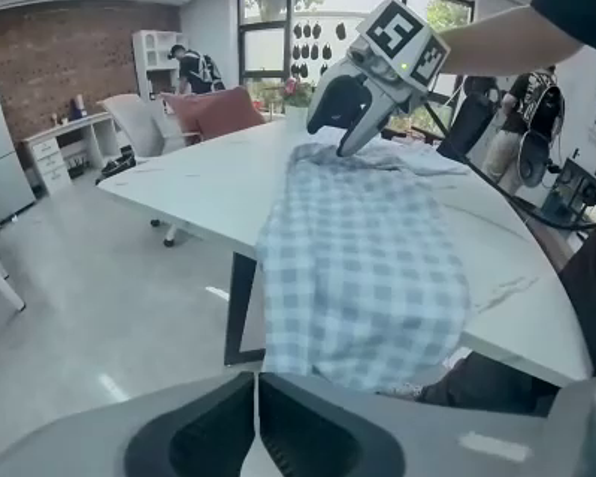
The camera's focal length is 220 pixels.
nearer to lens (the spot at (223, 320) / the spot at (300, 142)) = The spot at (300, 142).
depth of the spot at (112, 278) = 1.01 m.
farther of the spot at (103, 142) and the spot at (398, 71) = The spot at (103, 142).
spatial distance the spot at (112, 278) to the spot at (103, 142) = 2.84 m.
